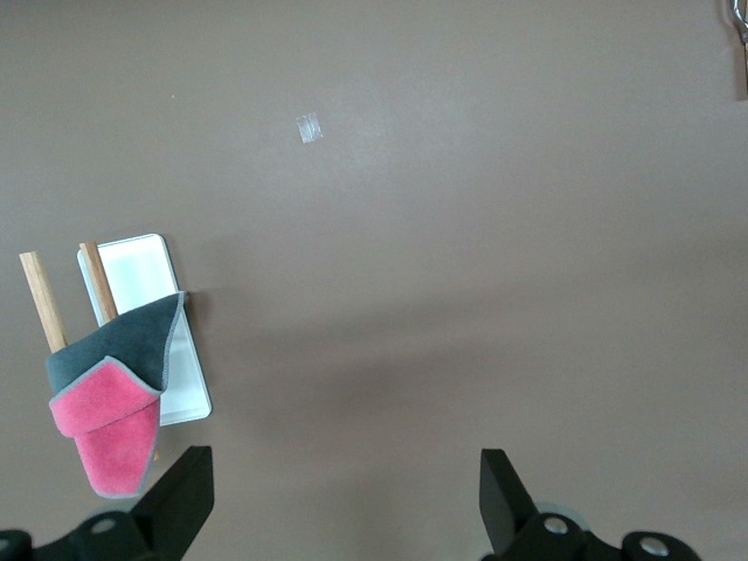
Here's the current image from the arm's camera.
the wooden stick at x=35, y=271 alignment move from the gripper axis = Left 27 cm / up 6 cm
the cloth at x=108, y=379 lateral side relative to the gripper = Left
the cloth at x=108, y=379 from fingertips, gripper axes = Left 26 cm / down 5 cm / forward 27 cm
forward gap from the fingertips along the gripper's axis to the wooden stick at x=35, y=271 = 21 cm
